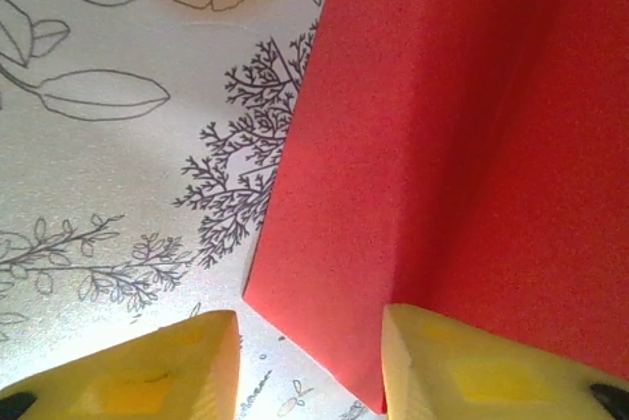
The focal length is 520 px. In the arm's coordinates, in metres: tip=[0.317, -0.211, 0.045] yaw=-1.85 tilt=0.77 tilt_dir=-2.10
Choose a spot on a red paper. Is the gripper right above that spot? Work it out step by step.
Red paper: pixel (564, 182)
Going straight down, the gripper lands at: (217, 247)
Gap right in the picture ~ 0.064 m
Gap up in the picture ~ 0.007 m
Picture right, in the arm's axes = (cos(yaw), sin(yaw)) = (cos(-1.85), sin(-1.85)) = (-0.276, -0.961)
Picture up, in the arm's axes = (-sin(yaw), cos(yaw)) = (0.961, -0.276)
Move = gap right * picture right + gap up * picture up = 0.064 * (-0.276, -0.961) + 0.007 * (0.961, -0.276) = (-0.011, -0.063) m
New position = tip + move = (0.317, -0.211) + (-0.011, -0.063) = (0.306, -0.274) m
Length of the move = sqrt((-0.011)**2 + (-0.063)**2) = 0.064 m
Lined up (within 0.02 m)? 0.064 >= 0.02, so no
